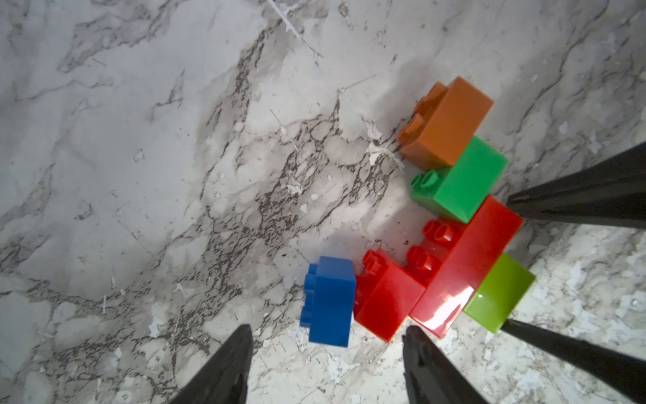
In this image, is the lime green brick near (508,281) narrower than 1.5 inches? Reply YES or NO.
YES
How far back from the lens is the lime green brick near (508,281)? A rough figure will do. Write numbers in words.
four inches
